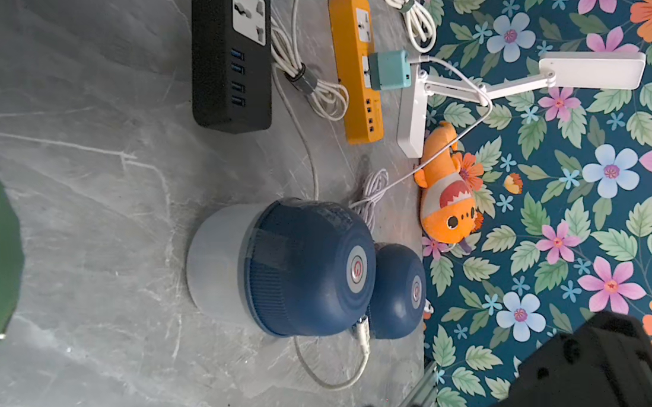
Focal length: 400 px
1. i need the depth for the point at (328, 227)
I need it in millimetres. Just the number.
247
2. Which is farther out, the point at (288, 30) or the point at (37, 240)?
point at (288, 30)
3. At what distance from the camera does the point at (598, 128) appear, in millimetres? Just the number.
643
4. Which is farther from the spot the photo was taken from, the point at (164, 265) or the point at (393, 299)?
point at (393, 299)
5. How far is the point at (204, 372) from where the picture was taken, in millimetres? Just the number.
309
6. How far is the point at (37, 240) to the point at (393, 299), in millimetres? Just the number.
241
